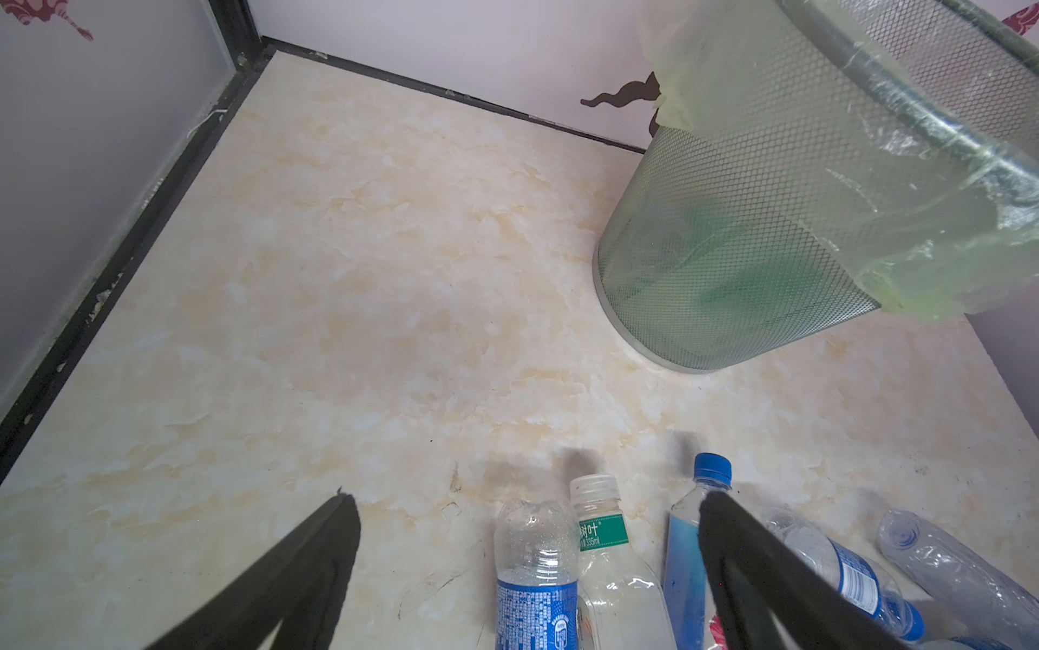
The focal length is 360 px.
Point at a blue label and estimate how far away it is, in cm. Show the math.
Position in the image: (536, 610)
Edges: (497, 615), (576, 615)
Apparent size = 576 - 497 = 79 px
True size ≈ 5.2 cm
Distance from the camera = focal length * true size / apparent size = 360 * 5.2 / 79 = 23.7 cm
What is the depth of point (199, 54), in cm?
42.4
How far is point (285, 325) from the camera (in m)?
0.319
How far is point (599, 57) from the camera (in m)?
0.502
